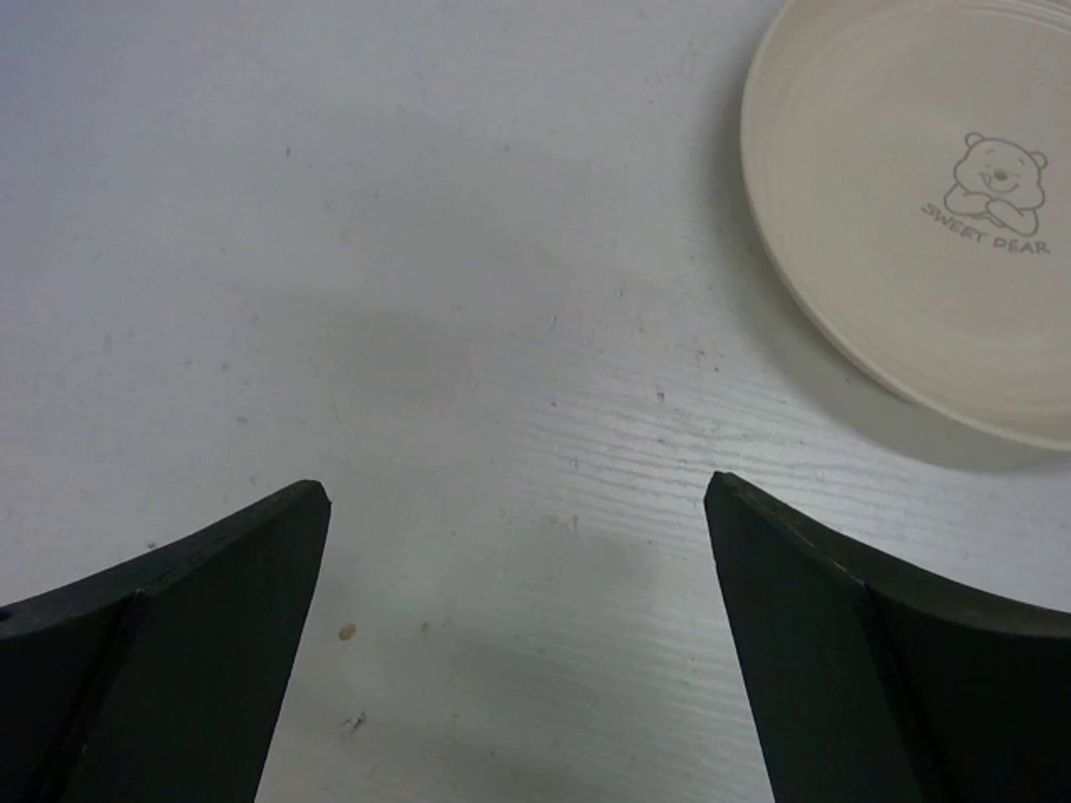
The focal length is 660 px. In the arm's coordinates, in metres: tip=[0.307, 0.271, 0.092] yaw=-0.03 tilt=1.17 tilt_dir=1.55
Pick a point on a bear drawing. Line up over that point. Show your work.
Bear drawing: at (998, 191)
Going straight down, the gripper lands at: (526, 525)
Error right in the image ≈ 0.172 m
Error up in the image ≈ 0.118 m
Image right, in the arm's axes = (cos(yaw), sin(yaw)) = (cos(-0.03), sin(-0.03)) = (1.000, -0.030)
Image up, in the arm's axes = (-sin(yaw), cos(yaw)) = (0.030, 1.000)
Move = error right × image right + error up × image up = 0.172 × (1.000, -0.030) + 0.118 × (0.030, 1.000) = (0.176, 0.113) m
Target = tip + move = (0.307, 0.271) + (0.176, 0.113) = (0.483, 0.384) m
Length of the move = √(0.176² + 0.113²) = 0.209 m
Lined up already (within 0.02 m)? 0.209 ≥ 0.02, so no
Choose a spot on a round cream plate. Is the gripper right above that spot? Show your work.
Round cream plate: at (906, 132)
Going straight down, the gripper lands at: (526, 525)
Error right in the image ≈ 0.141 m
Error up in the image ≈ 0.142 m
Image right, in the arm's axes = (cos(yaw), sin(yaw)) = (cos(-0.03), sin(-0.03)) = (1.000, -0.030)
Image up, in the arm's axes = (-sin(yaw), cos(yaw)) = (0.030, 1.000)
Move = error right × image right + error up × image up = 0.141 × (1.000, -0.030) + 0.142 × (0.030, 1.000) = (0.145, 0.138) m
Target = tip + move = (0.307, 0.271) + (0.145, 0.138) = (0.452, 0.409) m
Length of the move = √(0.145² + 0.138²) = 0.200 m
Lined up (within 0.02 m)? 0.200 ≥ 0.02, so no
